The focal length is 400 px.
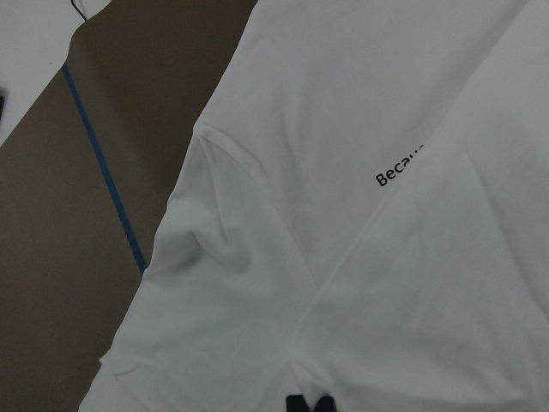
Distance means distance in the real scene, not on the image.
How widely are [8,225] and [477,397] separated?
553 mm

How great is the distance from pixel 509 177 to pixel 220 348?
0.250 m

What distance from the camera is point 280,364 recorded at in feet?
0.995

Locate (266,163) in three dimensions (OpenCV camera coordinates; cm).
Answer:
(-0.7, -3.3, 32.0)

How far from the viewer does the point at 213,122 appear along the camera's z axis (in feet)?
1.151

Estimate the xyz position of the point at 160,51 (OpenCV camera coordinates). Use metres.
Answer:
(-0.113, -0.151, 0.390)

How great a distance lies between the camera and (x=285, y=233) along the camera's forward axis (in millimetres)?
308

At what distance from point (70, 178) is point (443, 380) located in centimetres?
42.0

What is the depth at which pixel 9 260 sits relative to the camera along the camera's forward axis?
1.669ft

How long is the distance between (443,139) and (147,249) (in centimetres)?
27.9

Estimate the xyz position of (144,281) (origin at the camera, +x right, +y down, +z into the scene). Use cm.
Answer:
(-12.6, 7.4, 38.1)

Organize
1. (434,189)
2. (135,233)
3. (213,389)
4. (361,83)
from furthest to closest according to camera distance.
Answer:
(135,233)
(213,389)
(361,83)
(434,189)

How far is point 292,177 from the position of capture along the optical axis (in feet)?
1.009

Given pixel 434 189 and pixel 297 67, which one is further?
pixel 297 67

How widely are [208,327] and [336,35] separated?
0.842 ft

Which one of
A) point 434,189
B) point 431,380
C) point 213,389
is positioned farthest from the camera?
point 213,389

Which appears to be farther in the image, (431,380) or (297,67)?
(297,67)

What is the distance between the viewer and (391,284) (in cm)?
23.3

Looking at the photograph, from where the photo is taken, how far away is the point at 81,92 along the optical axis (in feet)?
1.483

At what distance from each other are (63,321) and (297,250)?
308 millimetres

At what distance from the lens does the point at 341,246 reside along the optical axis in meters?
0.283

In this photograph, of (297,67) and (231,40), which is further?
(231,40)

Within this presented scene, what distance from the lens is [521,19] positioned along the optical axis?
0.769 ft
